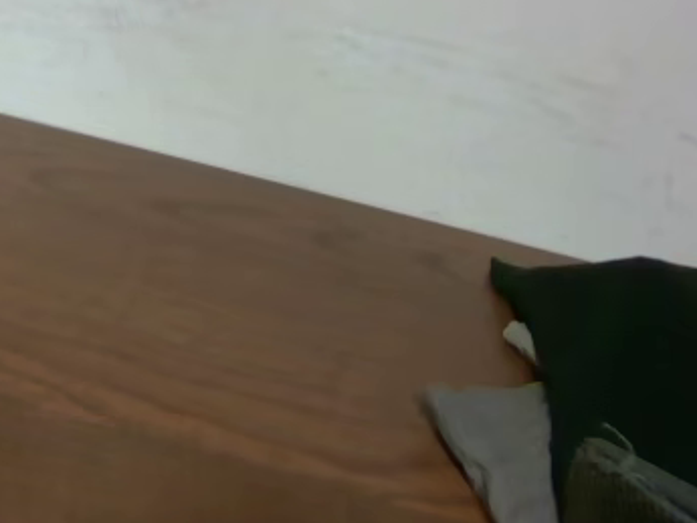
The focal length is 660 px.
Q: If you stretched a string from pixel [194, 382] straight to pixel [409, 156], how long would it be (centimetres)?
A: Approximately 31.5 centimeters.
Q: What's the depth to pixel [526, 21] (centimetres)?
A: 53.7 centimeters, roughly.
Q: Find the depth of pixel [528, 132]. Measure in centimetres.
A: 57.8 centimeters, roughly.
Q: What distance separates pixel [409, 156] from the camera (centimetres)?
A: Around 58.9 centimeters.
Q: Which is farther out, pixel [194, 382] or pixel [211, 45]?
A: My answer is pixel [211, 45].
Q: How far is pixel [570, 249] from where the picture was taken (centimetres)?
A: It's roughly 62.6 centimeters from the lens.
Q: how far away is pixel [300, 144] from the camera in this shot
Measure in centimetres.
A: About 58.4 centimeters.
